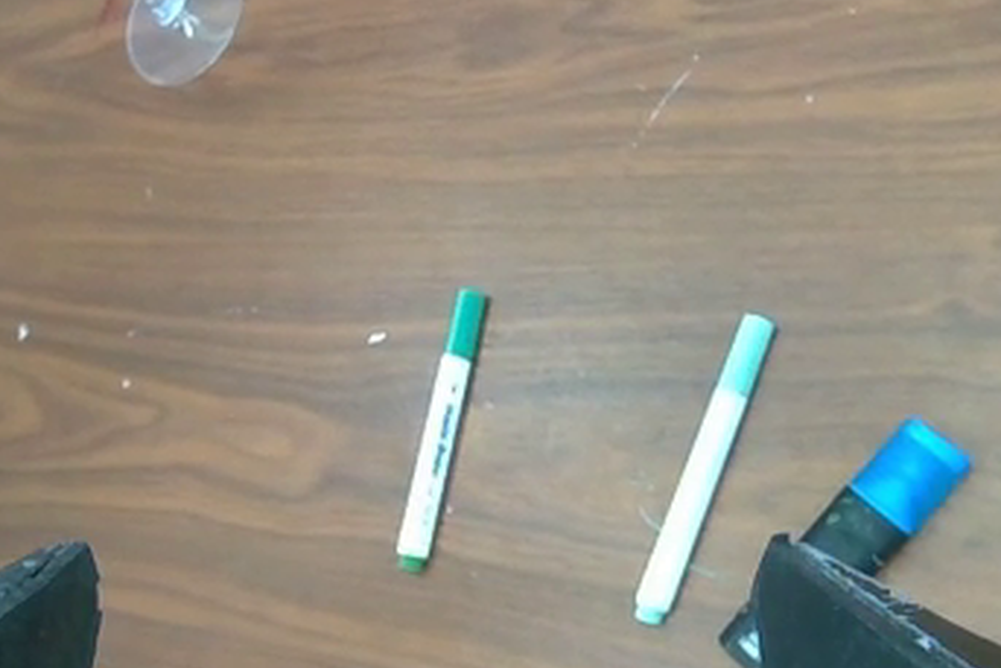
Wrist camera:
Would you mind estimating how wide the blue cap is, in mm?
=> About 32 mm.
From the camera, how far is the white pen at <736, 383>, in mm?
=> About 432 mm.
